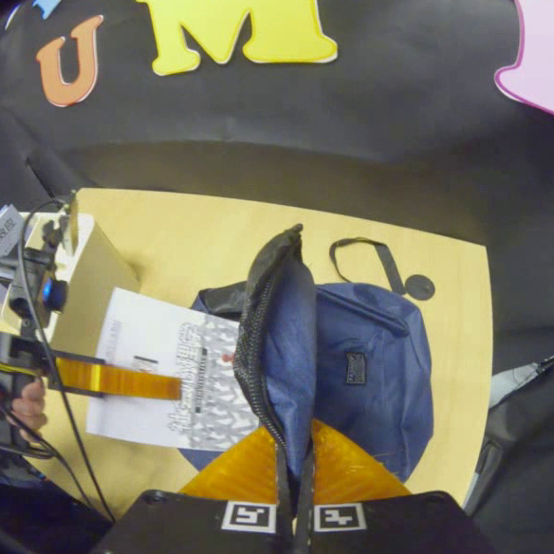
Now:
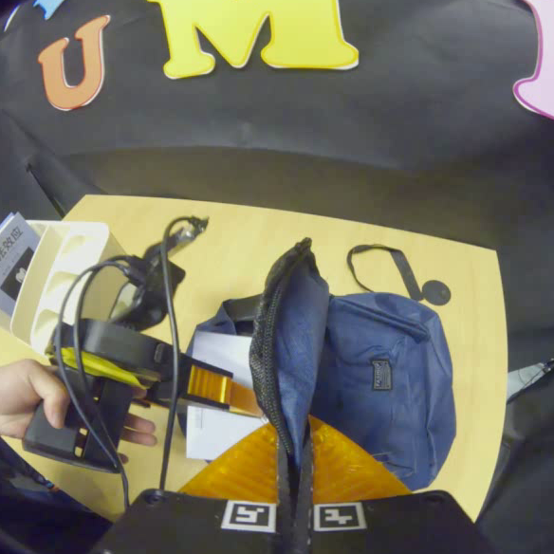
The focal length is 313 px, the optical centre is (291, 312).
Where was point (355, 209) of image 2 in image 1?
[339, 202]
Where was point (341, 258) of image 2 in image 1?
[325, 250]
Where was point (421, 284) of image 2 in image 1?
[405, 278]
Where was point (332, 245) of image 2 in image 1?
[316, 237]
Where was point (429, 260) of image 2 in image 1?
[414, 254]
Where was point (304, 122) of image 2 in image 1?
[286, 116]
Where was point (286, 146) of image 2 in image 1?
[270, 140]
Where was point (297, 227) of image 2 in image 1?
[281, 219]
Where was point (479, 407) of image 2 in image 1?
[460, 405]
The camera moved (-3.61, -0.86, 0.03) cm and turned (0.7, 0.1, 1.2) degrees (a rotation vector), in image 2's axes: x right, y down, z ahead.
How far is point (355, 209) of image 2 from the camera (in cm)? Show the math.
Match in image 1: (339, 202)
Lens distortion: too large to triangulate
Depth by eye ≈ 57.9 cm
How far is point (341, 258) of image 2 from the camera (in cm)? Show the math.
Match in image 1: (325, 250)
Lens distortion: too large to triangulate
Depth by eye ≈ 57.6 cm
